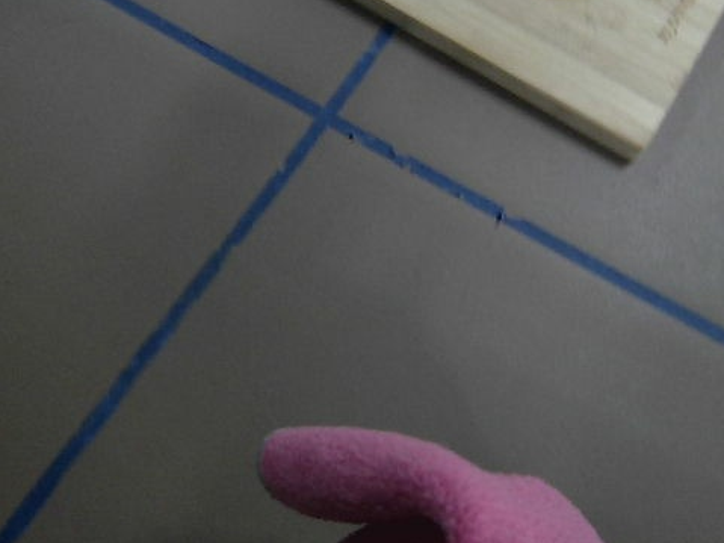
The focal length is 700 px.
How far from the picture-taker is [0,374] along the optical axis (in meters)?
0.375

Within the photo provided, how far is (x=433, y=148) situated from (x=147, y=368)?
0.690ft

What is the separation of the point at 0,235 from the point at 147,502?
171 mm

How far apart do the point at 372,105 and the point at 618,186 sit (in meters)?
0.164

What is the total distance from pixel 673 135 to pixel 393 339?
0.757ft

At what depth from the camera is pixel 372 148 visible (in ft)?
1.412

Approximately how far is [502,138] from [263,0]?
0.604 ft

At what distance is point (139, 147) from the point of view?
0.421m

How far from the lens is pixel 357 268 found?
405 millimetres

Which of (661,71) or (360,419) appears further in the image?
(661,71)

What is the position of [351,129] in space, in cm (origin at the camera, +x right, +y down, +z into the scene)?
(-0.7, -8.9, 43.4)

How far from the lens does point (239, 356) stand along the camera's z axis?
15.17 inches

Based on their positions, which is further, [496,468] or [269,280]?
[269,280]

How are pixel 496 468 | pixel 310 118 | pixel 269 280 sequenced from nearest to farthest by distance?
1. pixel 496 468
2. pixel 269 280
3. pixel 310 118

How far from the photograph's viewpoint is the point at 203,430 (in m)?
0.372

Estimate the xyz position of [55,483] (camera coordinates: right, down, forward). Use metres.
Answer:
(-0.153, 0.105, 0.360)

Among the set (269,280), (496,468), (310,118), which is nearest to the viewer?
(496,468)

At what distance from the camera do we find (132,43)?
44.4 centimetres

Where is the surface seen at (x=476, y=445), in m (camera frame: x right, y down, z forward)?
(0.062, 0.093, 0.378)

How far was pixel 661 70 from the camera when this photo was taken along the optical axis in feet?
1.459

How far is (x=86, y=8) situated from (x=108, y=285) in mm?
190

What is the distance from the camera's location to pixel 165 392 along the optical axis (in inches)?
14.84

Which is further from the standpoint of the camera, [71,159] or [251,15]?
[251,15]
